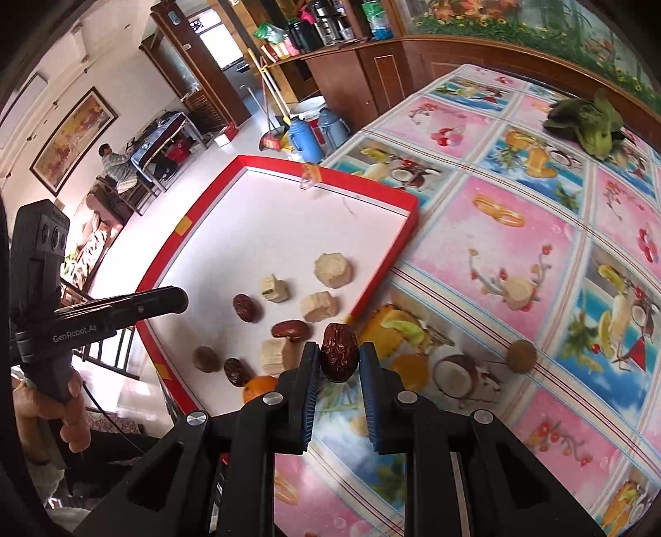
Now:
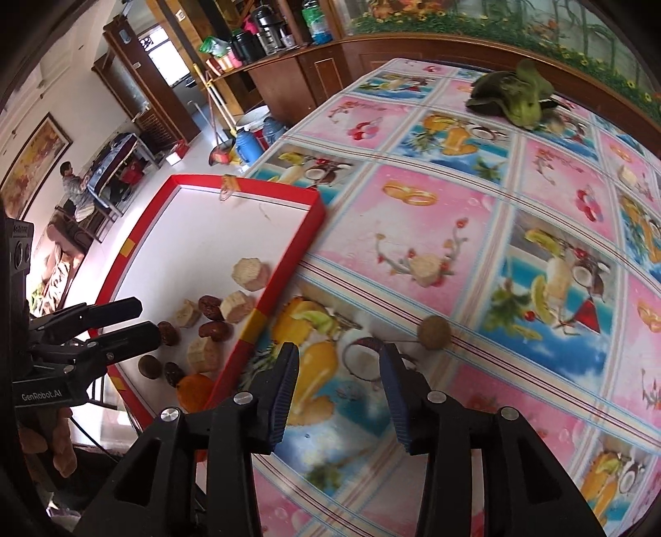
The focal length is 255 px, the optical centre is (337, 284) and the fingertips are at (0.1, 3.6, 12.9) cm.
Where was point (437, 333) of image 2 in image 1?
[525, 357]
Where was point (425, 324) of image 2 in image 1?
[514, 347]
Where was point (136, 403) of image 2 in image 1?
[182, 394]
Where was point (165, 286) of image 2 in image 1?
[229, 272]
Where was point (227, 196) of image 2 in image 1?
[309, 185]
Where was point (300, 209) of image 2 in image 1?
[392, 211]
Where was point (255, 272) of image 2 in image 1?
[340, 269]
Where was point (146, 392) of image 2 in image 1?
[196, 385]
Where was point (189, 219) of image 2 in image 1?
[257, 203]
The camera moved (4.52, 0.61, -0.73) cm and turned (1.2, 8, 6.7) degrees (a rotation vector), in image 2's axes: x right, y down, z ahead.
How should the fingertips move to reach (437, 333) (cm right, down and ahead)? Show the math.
In image 1: (525, 357)
Lens distortion: too large to triangulate
Estimated depth ≈ 14.6 cm
Right of the camera ≈ 6.1 cm
Down from the camera ≈ 3.0 cm
Offset = (right, down, depth) - fingertips = (6.1, 3.0, 14.6) - (0.1, 3.6, 12.9) = (6.0, -0.6, 1.7) cm
Is that point where the fingertips would close? no
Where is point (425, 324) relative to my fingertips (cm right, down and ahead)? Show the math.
In image 1: (514, 347)
Lens distortion: too large to triangulate
Estimated depth ≈ 15.1 cm
Right of the camera ≈ 5.5 cm
Down from the camera ≈ 2.5 cm
Offset = (right, down, depth) - fingertips = (5.5, 2.5, 15.1) - (0.1, 3.6, 12.9) = (5.4, -1.1, 2.2) cm
Is that point where the fingertips would close? no
